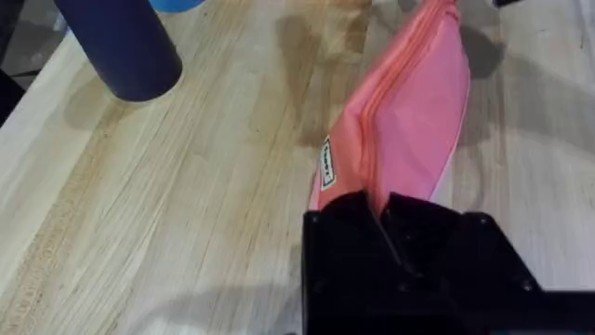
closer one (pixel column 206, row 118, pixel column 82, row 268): Pixel column 82, row 268.
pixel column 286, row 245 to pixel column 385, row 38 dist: 0.24 m.
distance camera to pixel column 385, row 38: 0.35 m.
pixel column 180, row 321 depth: 0.24 m.
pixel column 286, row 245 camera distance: 0.26 m.
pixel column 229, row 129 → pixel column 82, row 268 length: 0.16 m.
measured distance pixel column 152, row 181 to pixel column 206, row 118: 0.07 m.
